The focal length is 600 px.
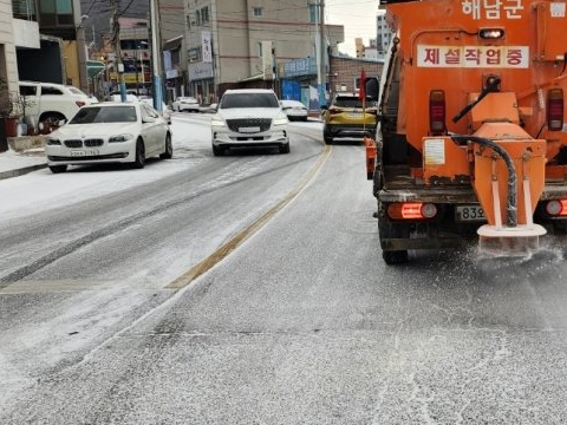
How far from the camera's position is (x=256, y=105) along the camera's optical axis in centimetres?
1823

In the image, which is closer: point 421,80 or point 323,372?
point 323,372

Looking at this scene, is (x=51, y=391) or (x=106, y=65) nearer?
(x=51, y=391)

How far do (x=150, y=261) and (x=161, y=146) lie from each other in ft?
37.0

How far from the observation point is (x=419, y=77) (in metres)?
5.38

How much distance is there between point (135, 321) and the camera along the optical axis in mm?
4412

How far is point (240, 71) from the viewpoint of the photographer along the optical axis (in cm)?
6589

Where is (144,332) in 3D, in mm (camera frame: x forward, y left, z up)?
(4210, 924, -796)

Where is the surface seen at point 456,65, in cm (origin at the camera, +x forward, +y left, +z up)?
(536, -159, 135)

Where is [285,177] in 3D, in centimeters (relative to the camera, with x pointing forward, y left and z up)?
(1235, -5, 72)

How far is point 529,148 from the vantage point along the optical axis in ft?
14.6

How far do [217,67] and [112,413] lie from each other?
211ft

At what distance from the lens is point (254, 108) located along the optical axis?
1807 centimetres

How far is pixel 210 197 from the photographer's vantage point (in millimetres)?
10044

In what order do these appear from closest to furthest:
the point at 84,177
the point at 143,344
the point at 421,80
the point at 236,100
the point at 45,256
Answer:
the point at 143,344
the point at 421,80
the point at 45,256
the point at 84,177
the point at 236,100

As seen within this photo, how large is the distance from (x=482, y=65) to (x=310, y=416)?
12.1 feet

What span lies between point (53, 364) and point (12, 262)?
289 centimetres

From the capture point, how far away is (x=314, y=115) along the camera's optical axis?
4512 centimetres

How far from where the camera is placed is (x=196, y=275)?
18.0 ft

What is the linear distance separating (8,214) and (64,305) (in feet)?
16.7

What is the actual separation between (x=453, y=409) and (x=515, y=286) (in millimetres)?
2139

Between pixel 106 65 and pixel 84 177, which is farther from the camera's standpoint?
pixel 106 65

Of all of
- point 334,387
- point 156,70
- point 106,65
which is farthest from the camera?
point 106,65
